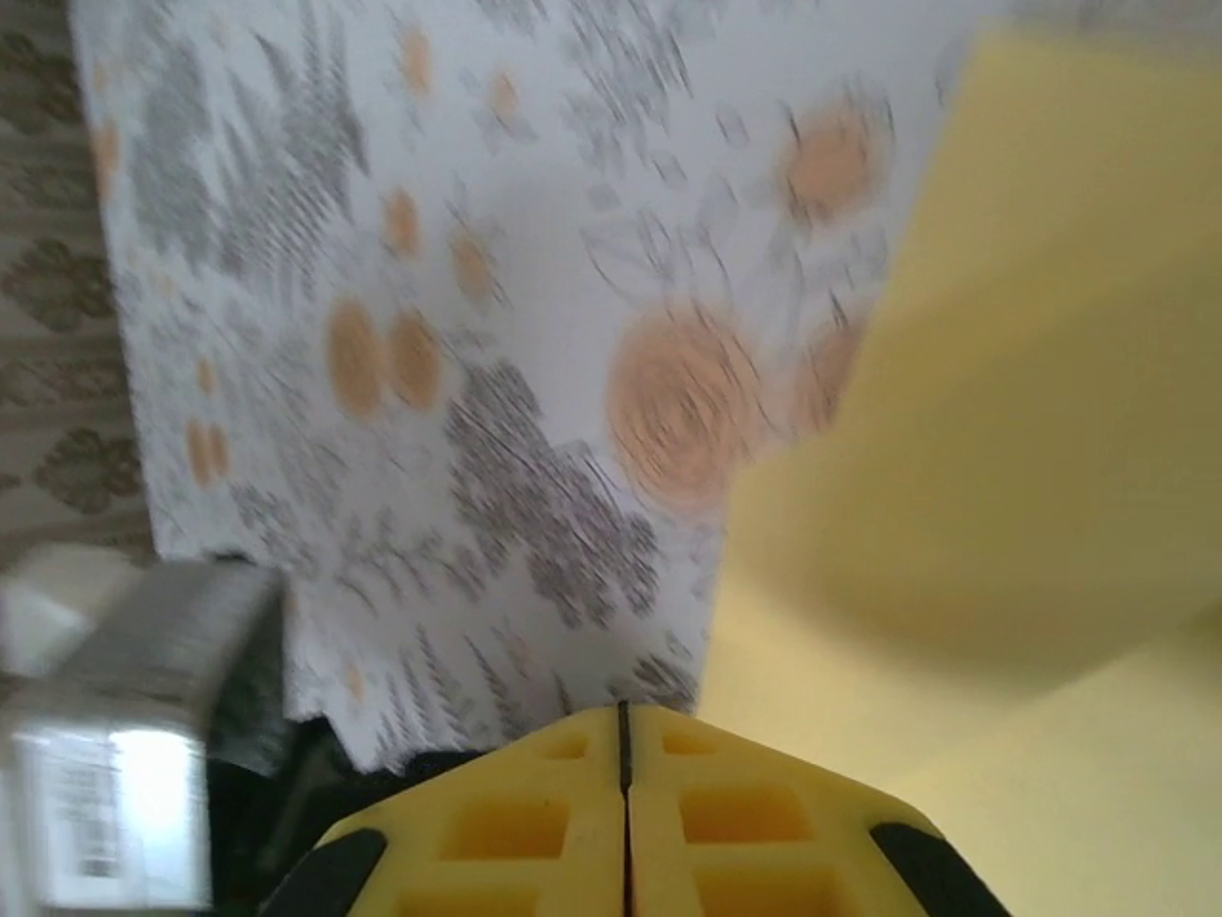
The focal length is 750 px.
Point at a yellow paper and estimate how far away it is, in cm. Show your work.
Position in the image: (1003, 516)
Endpoints: (948, 745), (1049, 39)
Size in pixels = √((1049 - 948)² + (745 - 39)²) = 713 px
True size ≈ 10.3 cm
Depth = focal length · true size / size in pixels = 750 · 10.3 / 713 = 10.8 cm
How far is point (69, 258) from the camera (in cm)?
55.4
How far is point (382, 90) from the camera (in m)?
0.212
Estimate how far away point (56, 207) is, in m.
0.546
